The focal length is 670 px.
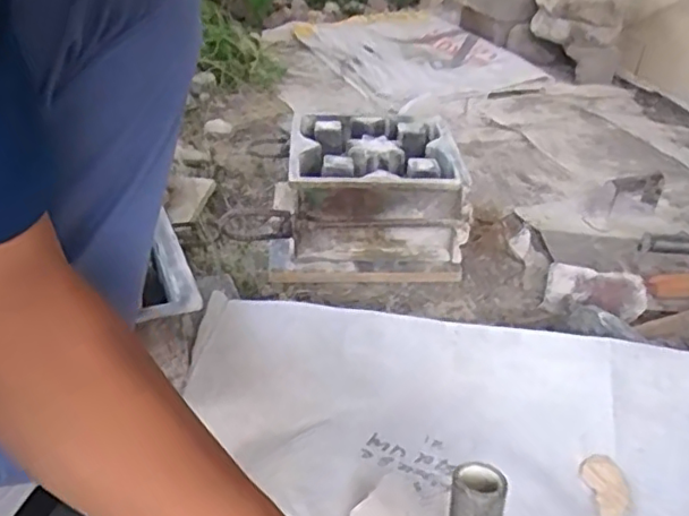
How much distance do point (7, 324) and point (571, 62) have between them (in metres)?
1.413

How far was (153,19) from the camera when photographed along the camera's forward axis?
1.500ft

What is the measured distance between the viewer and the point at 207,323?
2.342 ft

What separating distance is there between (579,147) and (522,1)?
476 millimetres

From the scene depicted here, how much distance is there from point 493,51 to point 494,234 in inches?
29.95

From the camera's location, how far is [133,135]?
48.9 centimetres

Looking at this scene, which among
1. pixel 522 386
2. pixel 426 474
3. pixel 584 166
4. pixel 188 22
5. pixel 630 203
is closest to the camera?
pixel 188 22

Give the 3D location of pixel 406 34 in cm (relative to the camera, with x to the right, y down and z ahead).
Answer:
(16.0, -58.0, 172.8)

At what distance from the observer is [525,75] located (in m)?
1.467

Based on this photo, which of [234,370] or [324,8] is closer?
[234,370]

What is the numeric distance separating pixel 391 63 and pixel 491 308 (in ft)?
2.913

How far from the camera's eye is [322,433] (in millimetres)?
646

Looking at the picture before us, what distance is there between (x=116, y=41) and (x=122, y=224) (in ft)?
0.453

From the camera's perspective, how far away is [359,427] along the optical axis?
660 mm

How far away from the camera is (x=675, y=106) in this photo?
1428 mm

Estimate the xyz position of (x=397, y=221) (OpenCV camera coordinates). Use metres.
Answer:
(0.067, -0.047, 0.843)

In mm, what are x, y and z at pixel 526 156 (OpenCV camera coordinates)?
(328, -183, 1203)

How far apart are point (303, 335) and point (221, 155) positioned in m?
0.544

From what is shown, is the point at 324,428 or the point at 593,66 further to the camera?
the point at 593,66

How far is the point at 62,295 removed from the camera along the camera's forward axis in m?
0.363

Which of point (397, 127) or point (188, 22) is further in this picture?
point (397, 127)

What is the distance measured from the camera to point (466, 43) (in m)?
1.614

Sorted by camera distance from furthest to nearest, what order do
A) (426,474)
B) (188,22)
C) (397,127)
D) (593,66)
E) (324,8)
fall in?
(324,8), (593,66), (397,127), (426,474), (188,22)
